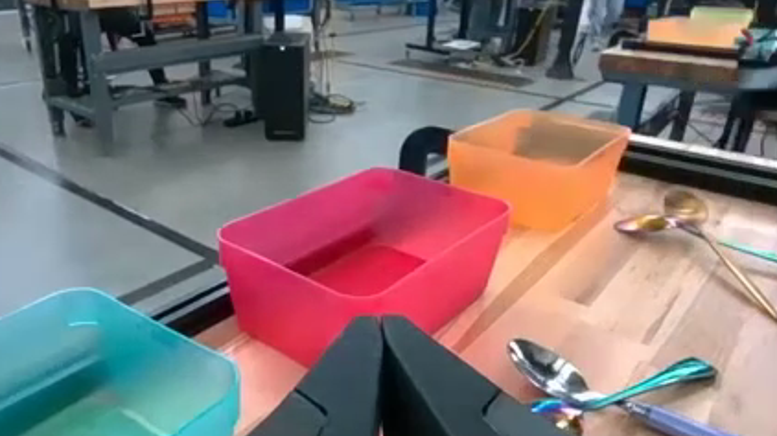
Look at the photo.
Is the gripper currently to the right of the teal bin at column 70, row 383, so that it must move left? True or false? True
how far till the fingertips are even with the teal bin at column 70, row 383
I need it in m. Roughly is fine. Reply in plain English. Depth-wise, along the approach, the teal bin at column 70, row 383 lies in front of the fingers by 0.17 m.
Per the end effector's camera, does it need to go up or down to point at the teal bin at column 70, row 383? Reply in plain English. Judging by the wrist camera, the tool tip reaches alignment with the teal bin at column 70, row 383 by moving down.
